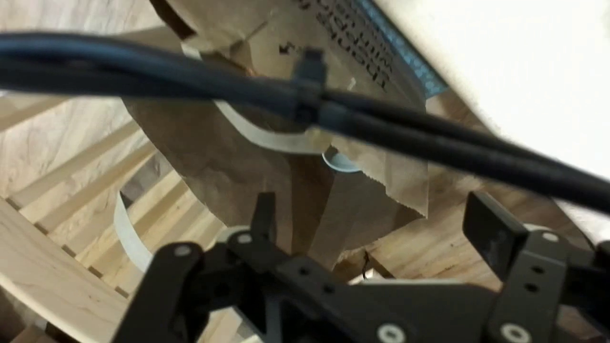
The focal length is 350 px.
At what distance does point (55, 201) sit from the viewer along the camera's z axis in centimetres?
50.1

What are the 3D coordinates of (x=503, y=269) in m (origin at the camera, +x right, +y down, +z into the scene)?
(0.074, 0.036, 0.131)

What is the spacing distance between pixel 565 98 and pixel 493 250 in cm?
21.4

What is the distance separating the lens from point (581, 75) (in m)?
0.268

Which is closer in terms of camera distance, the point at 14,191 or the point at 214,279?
the point at 214,279

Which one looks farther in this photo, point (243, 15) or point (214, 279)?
point (243, 15)

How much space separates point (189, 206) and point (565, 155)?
56.1cm

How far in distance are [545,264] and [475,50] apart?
0.759 feet

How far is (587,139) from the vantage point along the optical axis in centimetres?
28.9

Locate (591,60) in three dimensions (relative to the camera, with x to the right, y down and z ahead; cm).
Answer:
(21.2, -8.4, 26.1)

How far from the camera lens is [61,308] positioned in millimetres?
452

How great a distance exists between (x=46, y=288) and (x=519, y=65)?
1.913 feet

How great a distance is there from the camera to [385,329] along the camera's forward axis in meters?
0.071

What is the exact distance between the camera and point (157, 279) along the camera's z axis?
9.5 centimetres

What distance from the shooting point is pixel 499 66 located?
0.922ft

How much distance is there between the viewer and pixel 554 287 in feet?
0.287

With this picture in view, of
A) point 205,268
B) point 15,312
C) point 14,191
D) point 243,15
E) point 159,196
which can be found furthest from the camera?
point 15,312

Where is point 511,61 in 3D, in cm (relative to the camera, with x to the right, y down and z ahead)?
(16.1, -8.8, 27.6)

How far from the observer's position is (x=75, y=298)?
0.467 metres

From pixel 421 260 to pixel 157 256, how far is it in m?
1.457

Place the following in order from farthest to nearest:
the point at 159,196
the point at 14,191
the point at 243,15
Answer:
the point at 159,196, the point at 14,191, the point at 243,15

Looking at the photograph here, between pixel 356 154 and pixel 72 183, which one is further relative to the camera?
pixel 72 183

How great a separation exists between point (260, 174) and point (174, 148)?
0.085m
